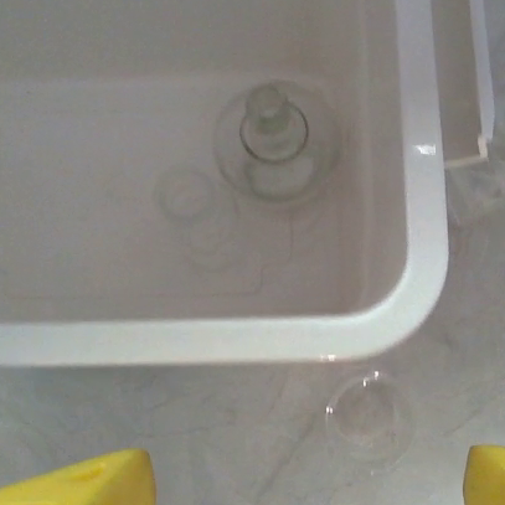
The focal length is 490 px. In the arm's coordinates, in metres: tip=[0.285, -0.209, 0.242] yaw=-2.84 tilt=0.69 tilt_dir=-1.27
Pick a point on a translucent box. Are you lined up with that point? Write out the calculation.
Translucent box: at (423, 225)
Going straight down, the gripper lands at: (306, 426)
Gap right in the picture ≈ 0.037 m
Gap up in the picture ≈ 0.067 m
Picture right, in the arm's axes = (cos(yaw), sin(yaw)) = (cos(-2.84), sin(-2.84)) = (-0.955, -0.297)
Picture up, in the arm's axes = (-sin(yaw), cos(yaw)) = (0.297, -0.955)
Move = gap right × picture right + gap up × picture up = 0.037 × (-0.955, -0.297) + 0.067 × (0.297, -0.955) = (-0.015, -0.075) m
New position = tip + move = (0.285, -0.209) + (-0.015, -0.075) = (0.270, -0.284) m
Length of the move = √((-0.015)² + (-0.075)²) = 0.076 m
Lined up (within 0.02 m)? 0.076 ≥ 0.02, so no
